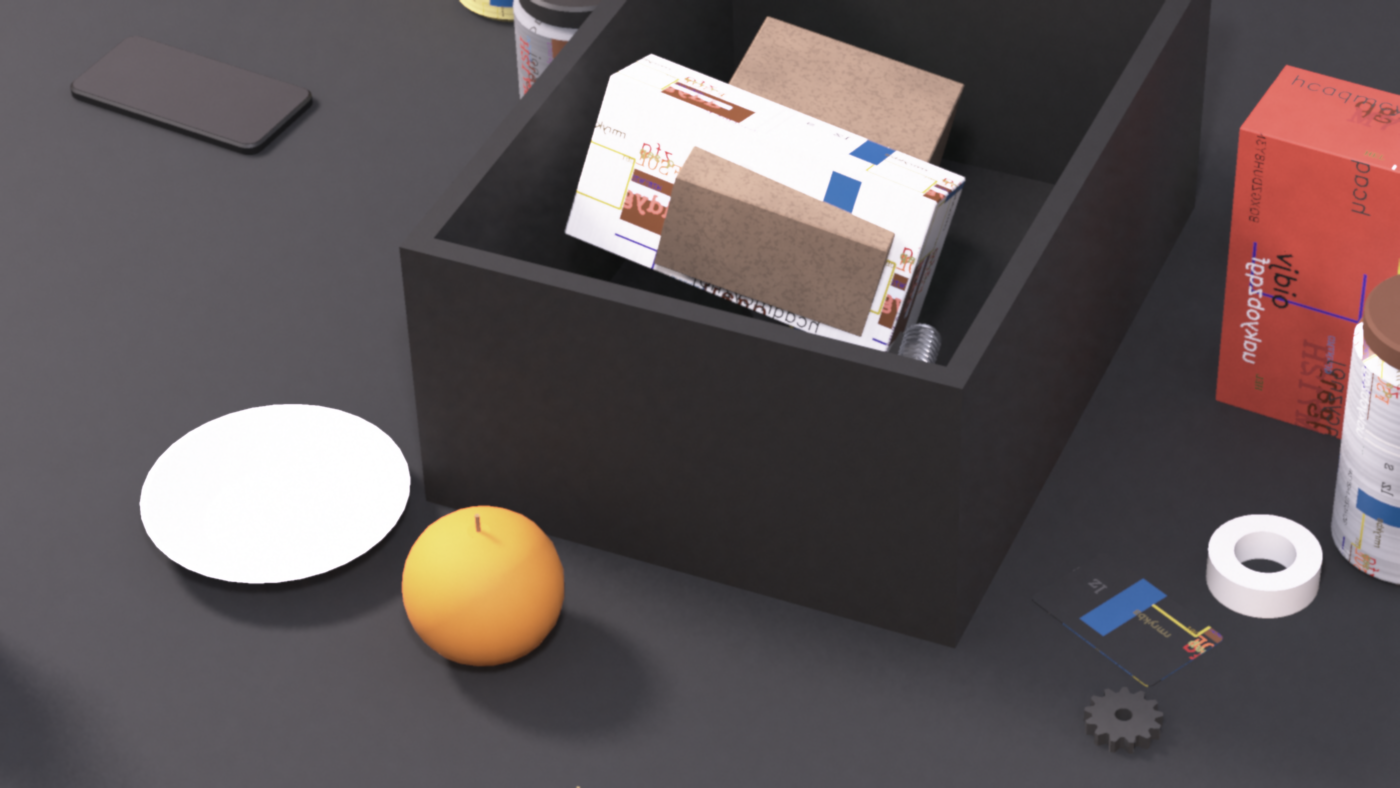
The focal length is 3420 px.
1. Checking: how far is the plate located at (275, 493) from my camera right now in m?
1.82 meters
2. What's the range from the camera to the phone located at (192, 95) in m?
2.10 meters
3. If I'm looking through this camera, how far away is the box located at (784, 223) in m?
1.73 meters
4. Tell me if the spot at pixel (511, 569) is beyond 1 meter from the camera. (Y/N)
Y
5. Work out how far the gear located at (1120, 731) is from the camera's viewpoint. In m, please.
1.66 meters
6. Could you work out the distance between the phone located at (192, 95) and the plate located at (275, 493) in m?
0.38 meters
